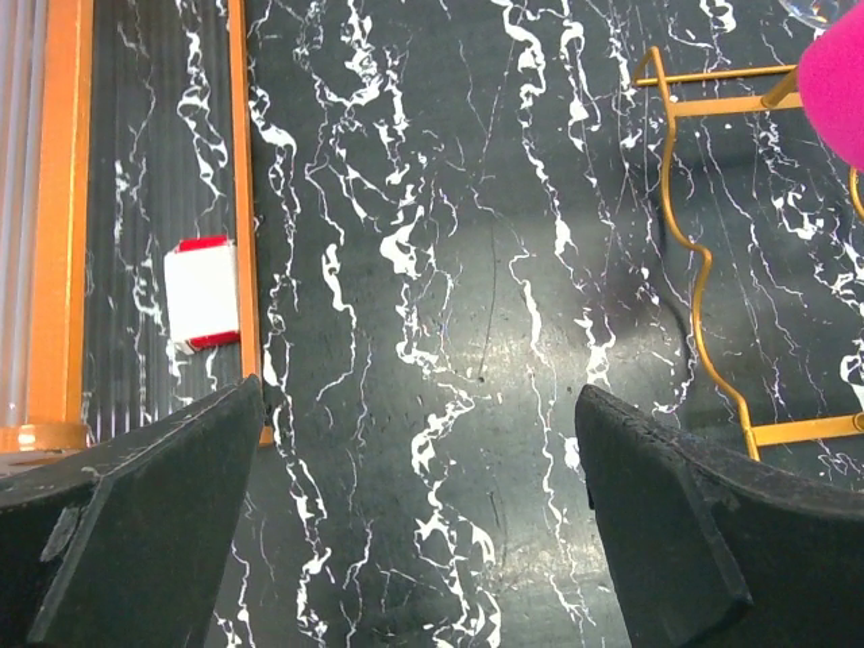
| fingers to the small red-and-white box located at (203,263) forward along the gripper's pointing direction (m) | 0.198 |
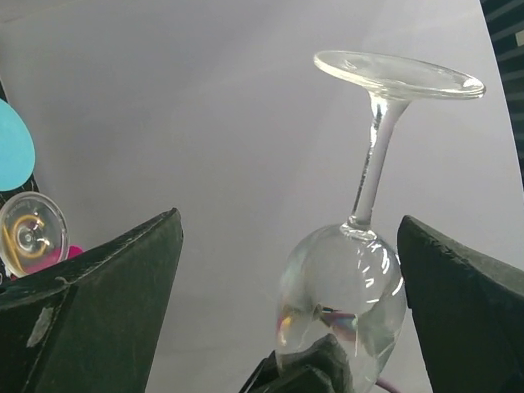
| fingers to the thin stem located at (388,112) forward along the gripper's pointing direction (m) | 0.043 |
